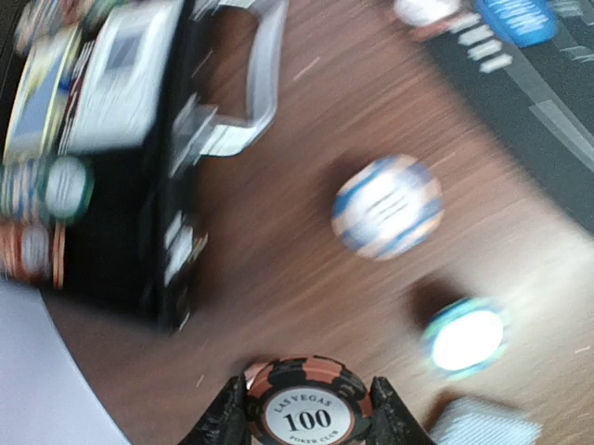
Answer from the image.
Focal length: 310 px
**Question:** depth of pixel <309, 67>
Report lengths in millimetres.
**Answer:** 163

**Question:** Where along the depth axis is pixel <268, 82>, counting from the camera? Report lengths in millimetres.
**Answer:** 163

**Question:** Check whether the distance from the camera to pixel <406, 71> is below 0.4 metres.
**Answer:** Yes

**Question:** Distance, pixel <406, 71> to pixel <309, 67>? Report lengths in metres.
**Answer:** 0.055

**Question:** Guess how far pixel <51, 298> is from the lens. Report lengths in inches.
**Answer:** 6.2

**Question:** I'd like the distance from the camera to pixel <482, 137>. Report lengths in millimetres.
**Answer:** 150

